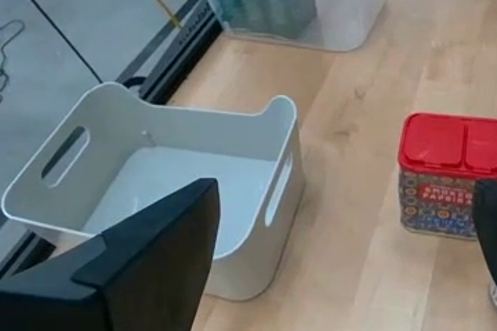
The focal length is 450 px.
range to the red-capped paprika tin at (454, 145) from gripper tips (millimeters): 187
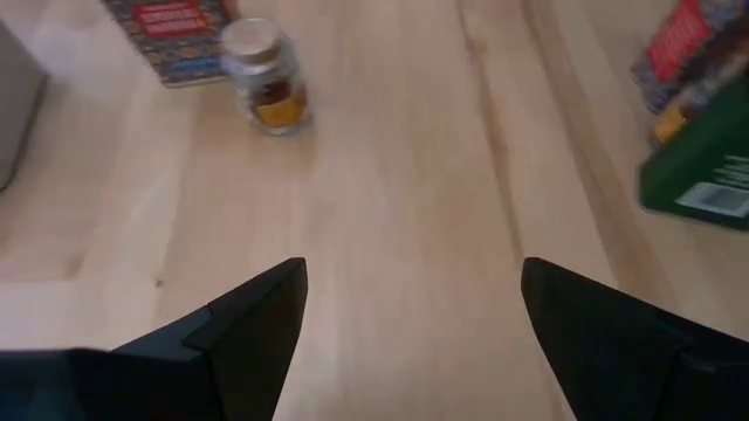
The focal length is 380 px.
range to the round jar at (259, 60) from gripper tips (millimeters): 147
